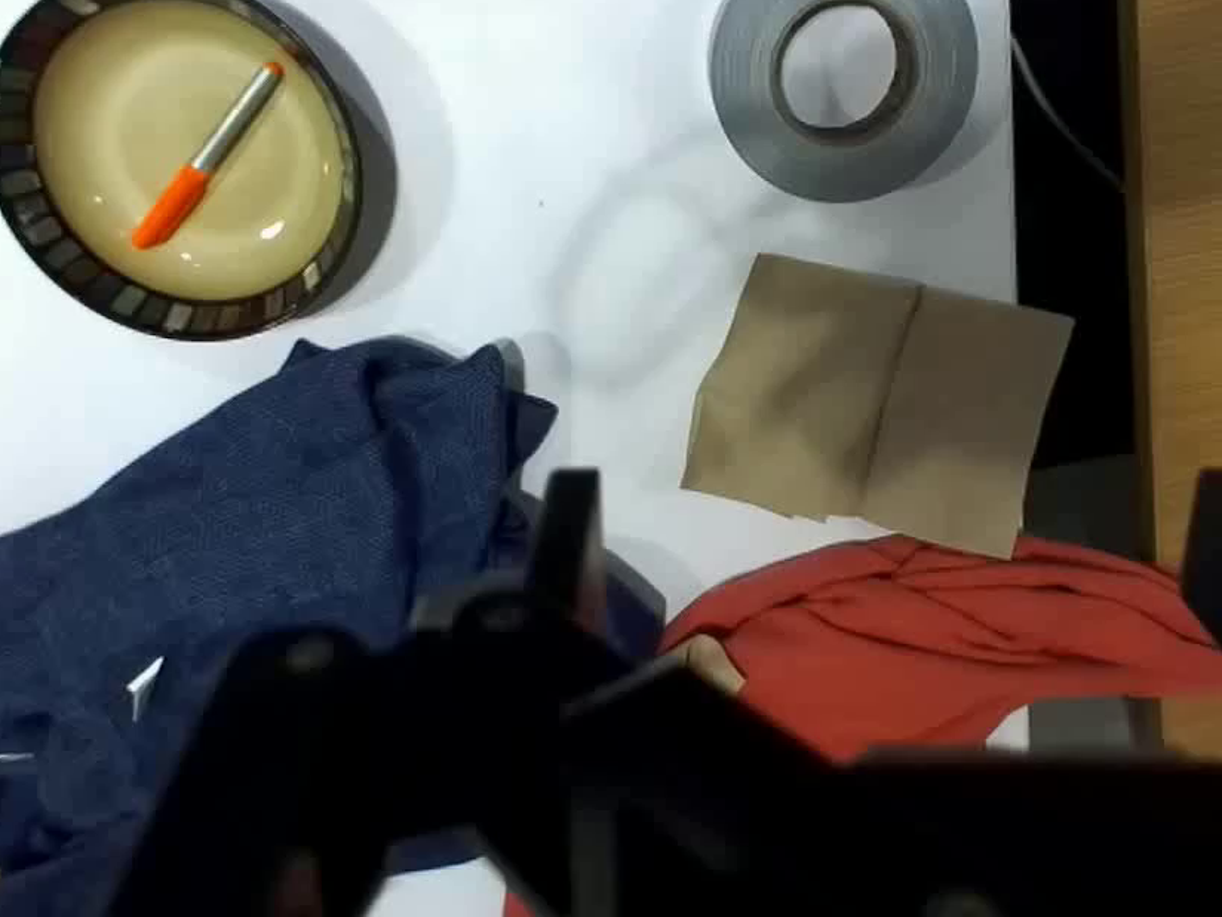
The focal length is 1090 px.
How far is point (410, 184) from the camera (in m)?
0.653
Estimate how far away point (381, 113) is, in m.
0.636
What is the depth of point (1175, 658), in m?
0.764
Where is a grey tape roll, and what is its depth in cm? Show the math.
Location: (846, 66)
Opposite edges: (709, 65), (978, 65)
Apparent size = 978 - 709 = 269 px
Actual size ≈ 15.9 cm
Depth = focal length · actual size / apparent size = 1090 · 15.9 / 269 = 64.4 cm
